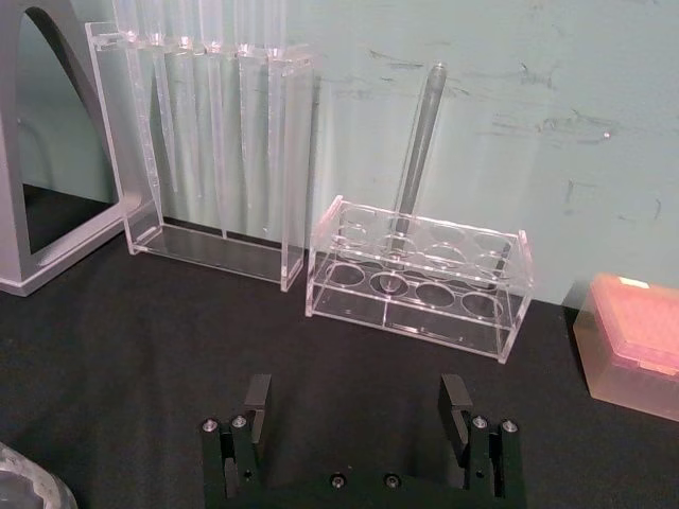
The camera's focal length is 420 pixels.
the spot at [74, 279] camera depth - 13.5in
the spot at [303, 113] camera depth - 12.9in
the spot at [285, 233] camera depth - 13.2in
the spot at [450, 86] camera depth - 12.2in
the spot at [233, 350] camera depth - 11.6in
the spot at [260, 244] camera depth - 16.4in
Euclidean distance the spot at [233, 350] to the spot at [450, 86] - 9.8in
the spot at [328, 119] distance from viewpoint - 13.7in
